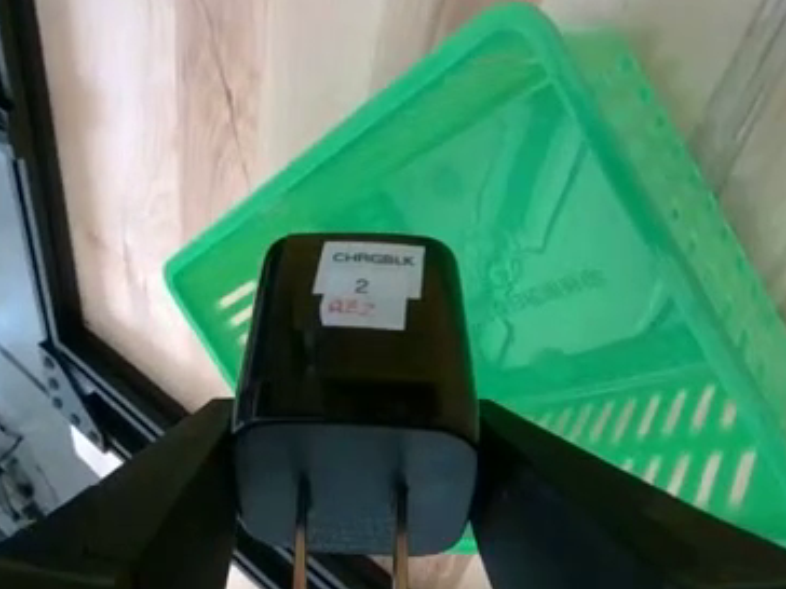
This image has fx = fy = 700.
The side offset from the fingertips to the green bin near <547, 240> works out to 0.06 m right.
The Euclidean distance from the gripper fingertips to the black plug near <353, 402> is 0.02 m.
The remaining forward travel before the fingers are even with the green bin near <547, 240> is 0.10 m.
